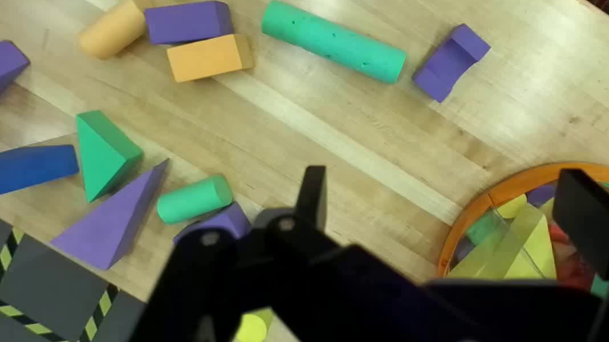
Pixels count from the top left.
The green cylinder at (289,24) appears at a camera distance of 442 mm.
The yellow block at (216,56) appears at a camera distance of 448 mm.
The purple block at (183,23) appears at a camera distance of 443 mm.
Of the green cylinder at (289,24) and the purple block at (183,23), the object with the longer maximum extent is the green cylinder.
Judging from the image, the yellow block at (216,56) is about 86 mm long.
